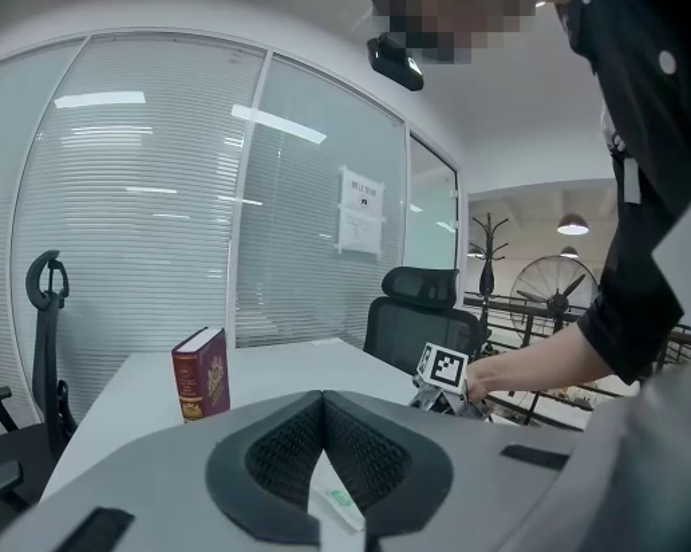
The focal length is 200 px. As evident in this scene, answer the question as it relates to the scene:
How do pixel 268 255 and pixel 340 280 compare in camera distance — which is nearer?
pixel 268 255

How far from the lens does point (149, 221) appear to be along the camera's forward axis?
576 mm

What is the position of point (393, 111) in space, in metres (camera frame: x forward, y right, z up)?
(1.315, 0.380, 1.236)

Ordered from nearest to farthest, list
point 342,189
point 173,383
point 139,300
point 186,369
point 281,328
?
point 186,369 < point 173,383 < point 139,300 < point 281,328 < point 342,189

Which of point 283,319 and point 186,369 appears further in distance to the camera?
point 283,319

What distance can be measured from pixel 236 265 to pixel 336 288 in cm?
53.6

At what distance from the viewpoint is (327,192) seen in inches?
41.02

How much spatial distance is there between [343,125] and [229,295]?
115.1 cm

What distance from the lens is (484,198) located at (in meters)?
2.003

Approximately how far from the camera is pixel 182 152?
2.059ft

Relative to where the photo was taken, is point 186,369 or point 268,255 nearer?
point 186,369

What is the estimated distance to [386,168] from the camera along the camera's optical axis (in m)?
1.299

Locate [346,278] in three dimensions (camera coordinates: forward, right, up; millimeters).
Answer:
(1137, 4, -11)

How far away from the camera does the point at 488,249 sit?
1.587 metres

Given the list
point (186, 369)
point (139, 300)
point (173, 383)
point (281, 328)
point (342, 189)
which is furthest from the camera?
point (342, 189)

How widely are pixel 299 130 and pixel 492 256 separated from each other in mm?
1731

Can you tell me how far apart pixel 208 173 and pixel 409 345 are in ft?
3.641

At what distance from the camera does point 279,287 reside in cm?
91.3

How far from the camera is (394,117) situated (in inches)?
53.33

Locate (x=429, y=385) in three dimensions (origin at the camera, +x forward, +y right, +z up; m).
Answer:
(0.305, 0.145, -0.181)

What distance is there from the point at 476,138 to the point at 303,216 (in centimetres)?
238.0

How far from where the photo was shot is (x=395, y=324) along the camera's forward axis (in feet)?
2.847

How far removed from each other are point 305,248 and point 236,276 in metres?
0.361
